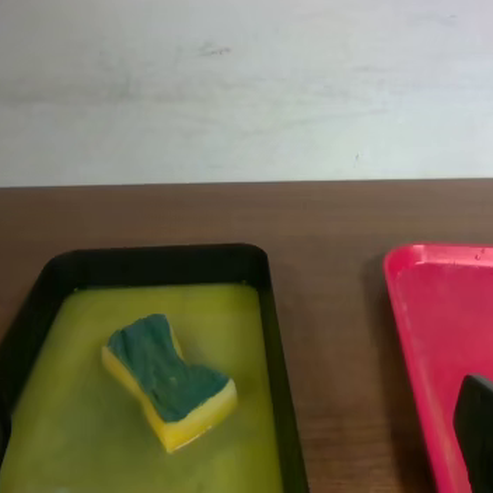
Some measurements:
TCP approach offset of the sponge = 13 cm
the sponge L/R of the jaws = left
